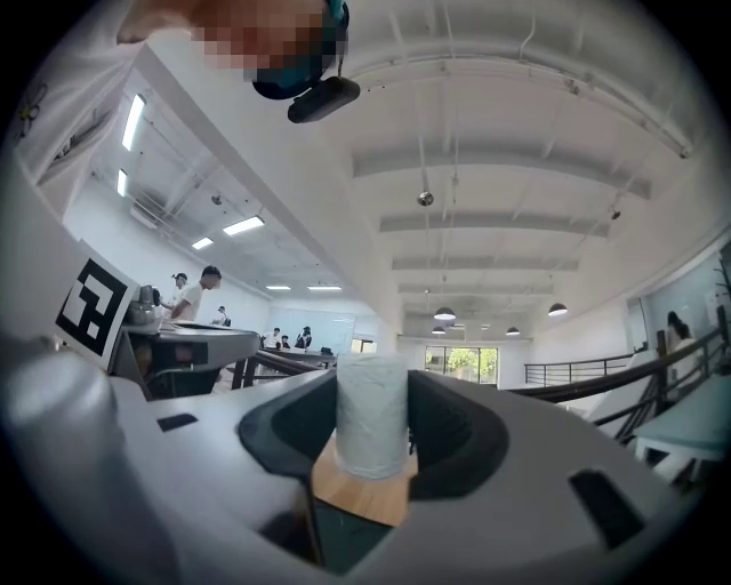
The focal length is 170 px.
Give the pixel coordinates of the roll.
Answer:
[371,417]

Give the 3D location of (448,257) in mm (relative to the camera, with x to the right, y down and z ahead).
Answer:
(2043, -798, 4189)

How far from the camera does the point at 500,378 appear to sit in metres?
5.25

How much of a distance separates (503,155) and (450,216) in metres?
1.45

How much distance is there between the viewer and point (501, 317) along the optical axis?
5558 mm

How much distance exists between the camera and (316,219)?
161.4cm

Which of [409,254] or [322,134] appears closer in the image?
[322,134]

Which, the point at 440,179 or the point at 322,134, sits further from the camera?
the point at 440,179

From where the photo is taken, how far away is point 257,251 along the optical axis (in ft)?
16.20

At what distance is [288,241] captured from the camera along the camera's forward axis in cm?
429.0

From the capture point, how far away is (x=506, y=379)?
517.5 cm

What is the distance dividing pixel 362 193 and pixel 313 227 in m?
1.55

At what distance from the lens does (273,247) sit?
4.61 meters

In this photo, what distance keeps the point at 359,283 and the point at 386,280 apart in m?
1.85

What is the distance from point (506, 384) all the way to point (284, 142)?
344.37 inches

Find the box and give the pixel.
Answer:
(343, 536)

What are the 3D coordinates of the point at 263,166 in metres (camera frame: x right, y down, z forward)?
(-0.749, -0.868, 0.961)

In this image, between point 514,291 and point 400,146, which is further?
point 514,291

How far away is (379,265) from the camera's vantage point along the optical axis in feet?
12.45
